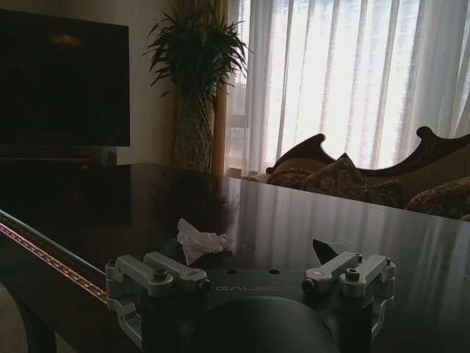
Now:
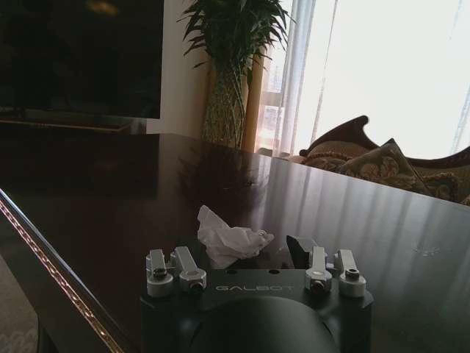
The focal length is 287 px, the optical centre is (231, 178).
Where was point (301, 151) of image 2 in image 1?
[268, 169]
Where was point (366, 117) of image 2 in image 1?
[322, 135]
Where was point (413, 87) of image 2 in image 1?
[361, 106]
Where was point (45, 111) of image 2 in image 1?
[12, 145]
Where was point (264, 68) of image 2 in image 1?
[227, 94]
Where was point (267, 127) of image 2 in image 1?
[235, 148]
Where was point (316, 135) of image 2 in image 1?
[281, 153]
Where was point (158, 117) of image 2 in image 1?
[128, 145]
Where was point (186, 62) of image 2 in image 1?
[153, 92]
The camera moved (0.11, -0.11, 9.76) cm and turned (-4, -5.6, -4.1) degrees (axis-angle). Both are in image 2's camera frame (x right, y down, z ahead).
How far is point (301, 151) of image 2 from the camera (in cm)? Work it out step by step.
Same point in image 1: (268, 169)
Lens distortion: small
With the camera's turn undone = (268, 169) rotated by (4, 5.6, 4.1) degrees = (298, 152)
Shift in x = 298 - 301 = -3 px, too small to triangulate
Estimated depth ~ 182.5 cm
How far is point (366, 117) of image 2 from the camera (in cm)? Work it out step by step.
Same point in image 1: (322, 135)
Lens distortion: small
With the camera's turn undone = (322, 135) rotated by (4, 5.6, 4.1) degrees = (359, 120)
Shift in x = 359 - 366 = -7 px, too small to triangulate
Estimated depth ~ 160.1 cm
